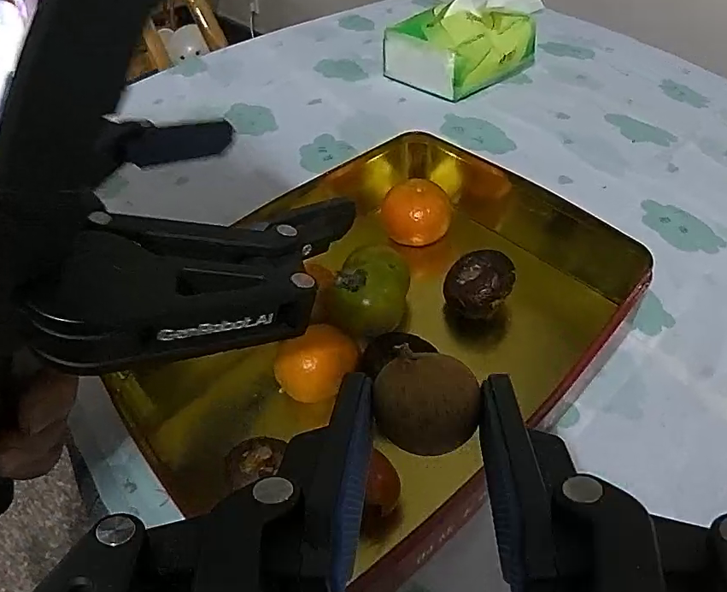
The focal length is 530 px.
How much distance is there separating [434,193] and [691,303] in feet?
0.56

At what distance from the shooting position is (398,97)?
1.506 ft

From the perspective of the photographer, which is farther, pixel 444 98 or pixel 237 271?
pixel 444 98

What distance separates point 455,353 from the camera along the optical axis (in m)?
0.26

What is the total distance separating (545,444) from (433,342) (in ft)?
0.59

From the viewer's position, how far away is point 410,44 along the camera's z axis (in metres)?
0.44

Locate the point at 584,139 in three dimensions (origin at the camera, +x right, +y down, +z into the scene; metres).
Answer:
(0.183, -0.130, 0.396)

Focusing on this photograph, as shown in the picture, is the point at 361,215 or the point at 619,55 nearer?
the point at 361,215

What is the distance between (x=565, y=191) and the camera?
1.147ft

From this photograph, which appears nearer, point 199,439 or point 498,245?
point 199,439

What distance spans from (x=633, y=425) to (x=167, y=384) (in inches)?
9.29

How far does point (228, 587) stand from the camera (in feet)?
0.19

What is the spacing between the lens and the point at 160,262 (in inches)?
5.39

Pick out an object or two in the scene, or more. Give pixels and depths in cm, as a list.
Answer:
- dark wrinkled fruit (478,280): 26.3 cm
- green tissue box (462,50): 41.9 cm
- golden tin tray (633,261): 24.3 cm
- round brown fruit (428,405): 10.9 cm

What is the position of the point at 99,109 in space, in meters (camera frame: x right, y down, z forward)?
(-0.060, -0.040, 0.101)

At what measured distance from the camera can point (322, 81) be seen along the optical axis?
0.49m

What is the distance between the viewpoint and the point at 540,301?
280 millimetres

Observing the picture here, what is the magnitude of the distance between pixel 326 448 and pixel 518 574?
0.131 feet
